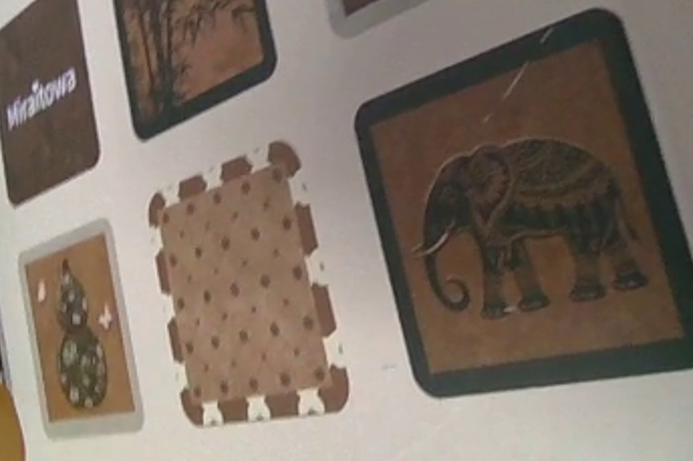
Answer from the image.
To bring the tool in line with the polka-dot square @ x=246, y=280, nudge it left.
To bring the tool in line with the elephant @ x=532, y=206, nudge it right.
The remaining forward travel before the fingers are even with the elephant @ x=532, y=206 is 0.6 inches.
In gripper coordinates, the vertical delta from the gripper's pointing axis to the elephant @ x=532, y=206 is 0.8 inches up.
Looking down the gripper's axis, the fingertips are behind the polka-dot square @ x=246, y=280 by 1.5 inches.
